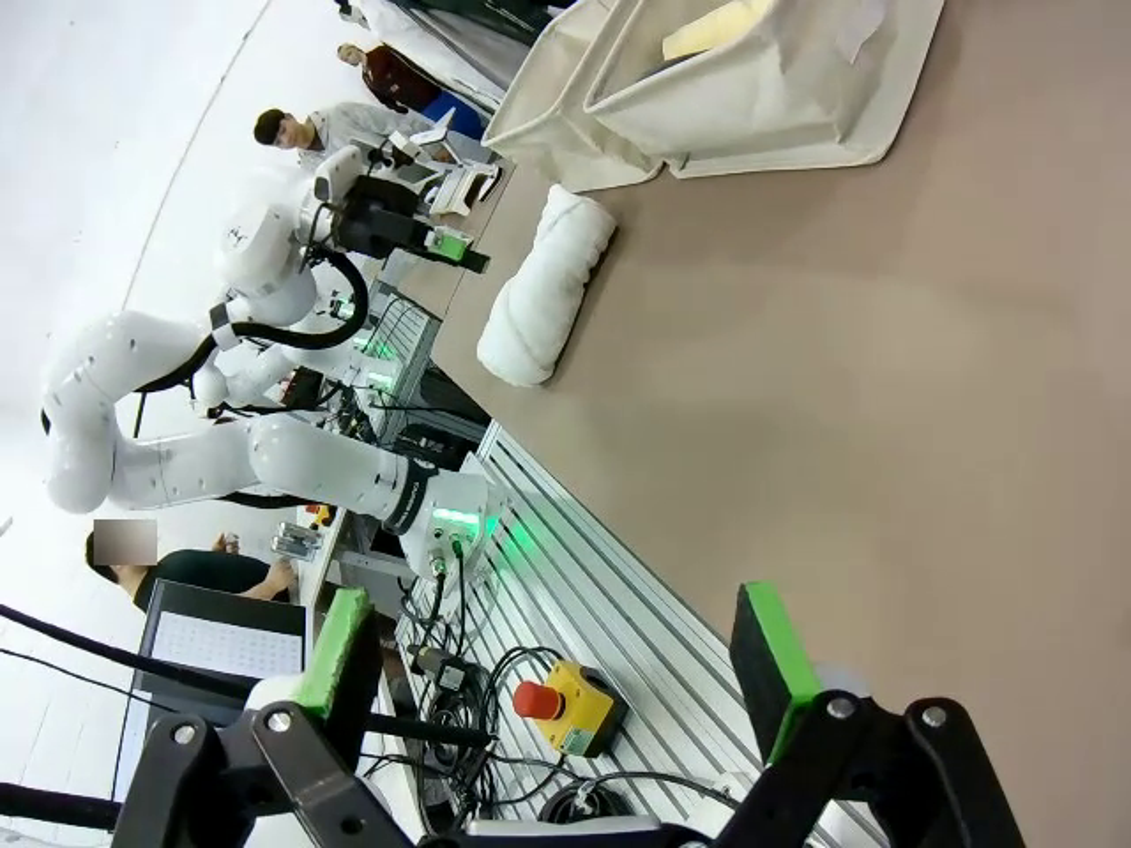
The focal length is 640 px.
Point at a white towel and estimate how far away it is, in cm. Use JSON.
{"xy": [545, 285], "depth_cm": 64.0}
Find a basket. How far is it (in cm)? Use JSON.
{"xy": [760, 124], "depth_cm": 40.2}
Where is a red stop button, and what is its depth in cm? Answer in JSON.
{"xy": [539, 702], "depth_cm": 60.2}
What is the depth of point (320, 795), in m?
0.075
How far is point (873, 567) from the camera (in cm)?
29.6
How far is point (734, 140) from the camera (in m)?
0.452
